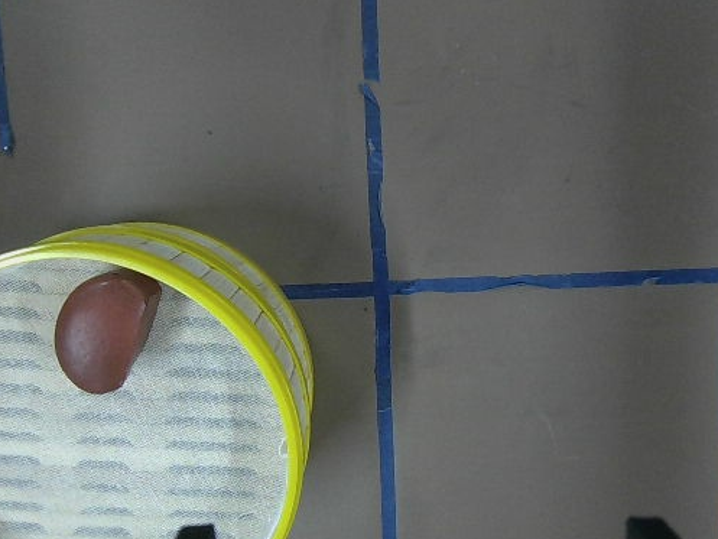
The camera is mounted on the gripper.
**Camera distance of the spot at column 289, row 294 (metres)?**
About 0.450 meters.

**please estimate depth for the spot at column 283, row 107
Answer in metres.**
About 0.437 meters.

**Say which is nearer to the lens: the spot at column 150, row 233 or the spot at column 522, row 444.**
The spot at column 150, row 233 is in front.

